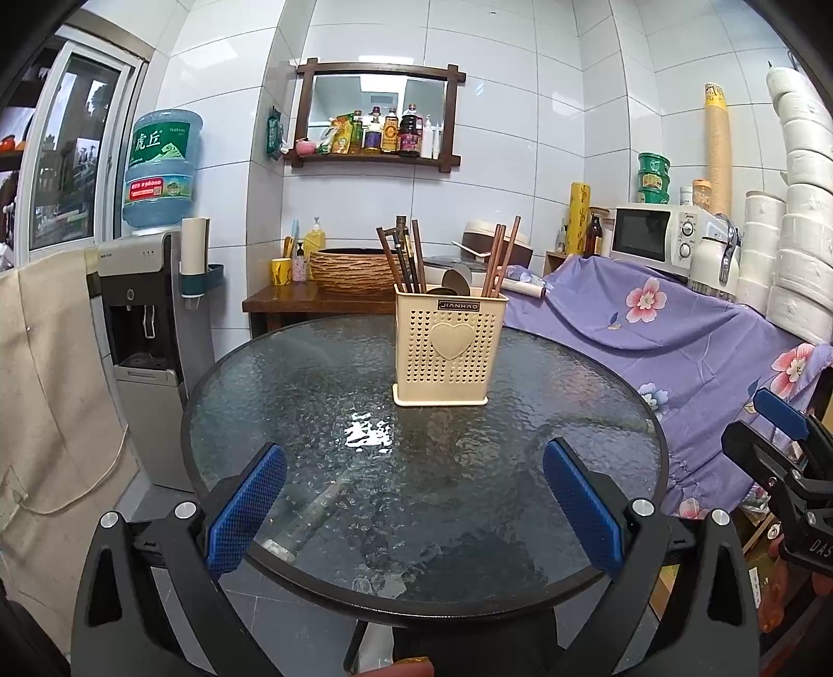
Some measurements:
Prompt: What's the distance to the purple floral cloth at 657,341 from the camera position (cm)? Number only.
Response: 71

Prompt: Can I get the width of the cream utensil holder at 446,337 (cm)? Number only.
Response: 13

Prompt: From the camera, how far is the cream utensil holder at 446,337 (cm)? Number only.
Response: 40

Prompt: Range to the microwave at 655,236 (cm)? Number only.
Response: 85

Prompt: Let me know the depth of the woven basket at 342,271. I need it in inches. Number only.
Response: 39

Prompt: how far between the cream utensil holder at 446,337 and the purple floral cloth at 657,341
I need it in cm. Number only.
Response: 71

